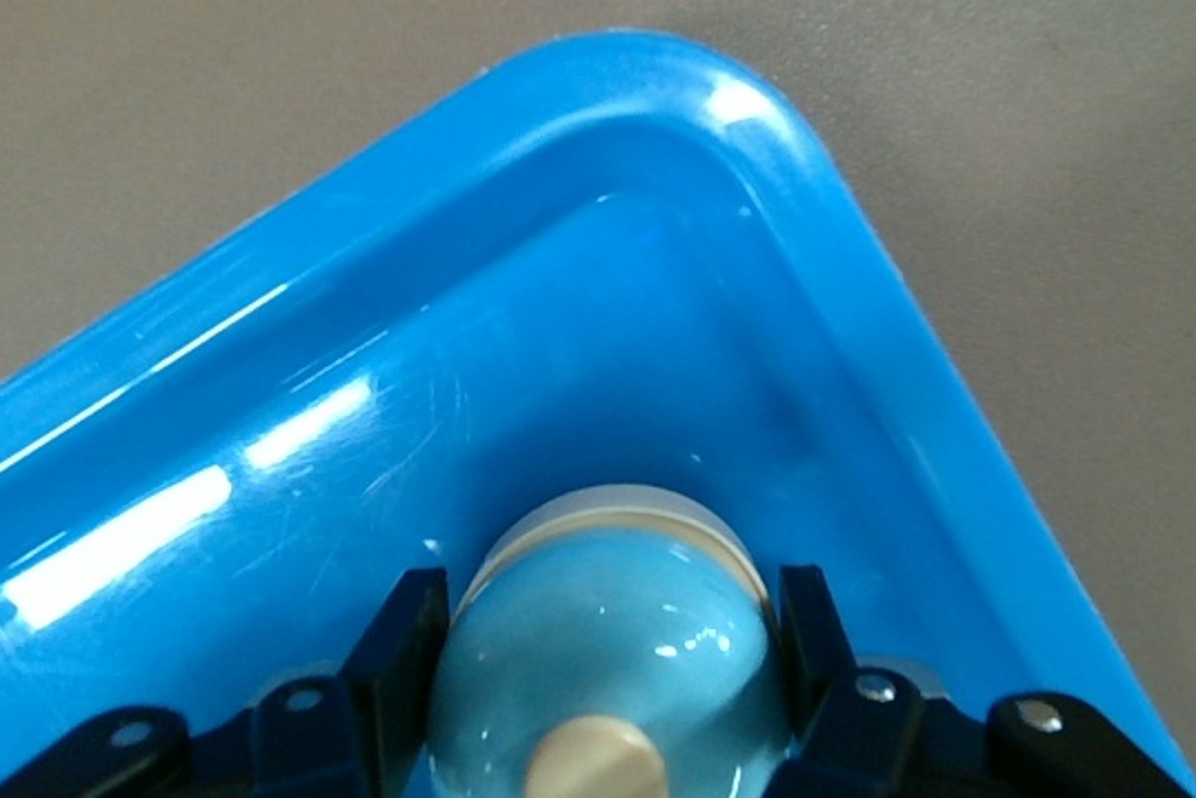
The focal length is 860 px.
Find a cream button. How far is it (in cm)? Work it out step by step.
Position in the image: (596, 770)
Edge pixels: (530, 767), (665, 767)
Span in pixels = 665 - 530 = 135 px
Actual span ~ 1.8 cm
Distance = focal length * actual span / span in pixels = 860 * 1.8 / 135 = 11.5 cm
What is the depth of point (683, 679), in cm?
12.4
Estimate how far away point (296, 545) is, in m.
0.165
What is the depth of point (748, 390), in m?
0.162
